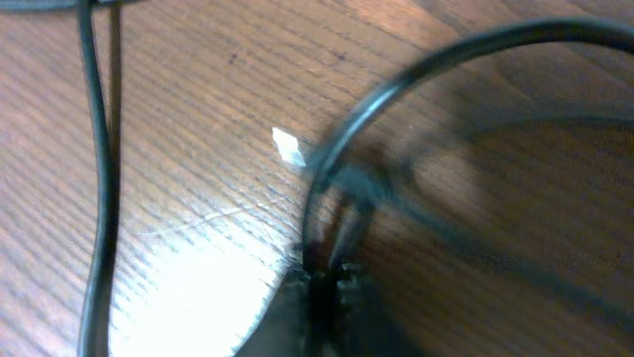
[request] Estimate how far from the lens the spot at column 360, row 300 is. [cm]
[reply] 7.6 cm.
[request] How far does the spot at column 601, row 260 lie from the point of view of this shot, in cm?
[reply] 9.3 cm.
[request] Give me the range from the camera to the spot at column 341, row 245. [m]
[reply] 0.102 m.
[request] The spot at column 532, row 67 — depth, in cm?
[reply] 10.3 cm.
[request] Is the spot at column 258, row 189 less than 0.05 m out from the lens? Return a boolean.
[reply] False
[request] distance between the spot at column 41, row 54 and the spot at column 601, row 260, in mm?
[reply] 207 mm.
